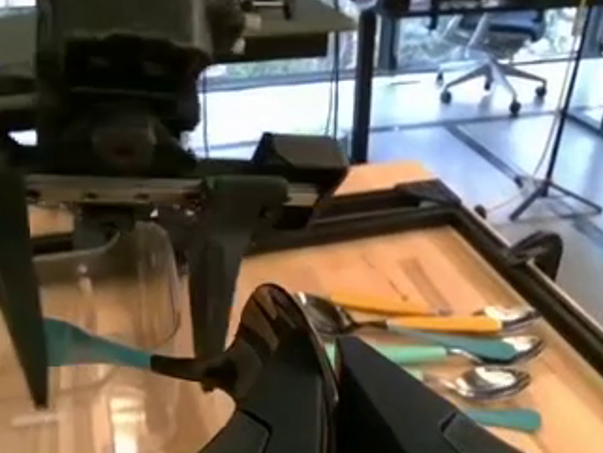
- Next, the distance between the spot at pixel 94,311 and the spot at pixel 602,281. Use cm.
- around 201.6 cm
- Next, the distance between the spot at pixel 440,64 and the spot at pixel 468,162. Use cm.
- around 119.2 cm
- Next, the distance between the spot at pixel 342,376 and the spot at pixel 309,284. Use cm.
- around 53.3 cm
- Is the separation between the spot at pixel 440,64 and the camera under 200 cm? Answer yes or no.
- no
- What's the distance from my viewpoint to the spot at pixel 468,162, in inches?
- around 115.8 in
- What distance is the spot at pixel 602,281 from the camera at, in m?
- around 2.154 m
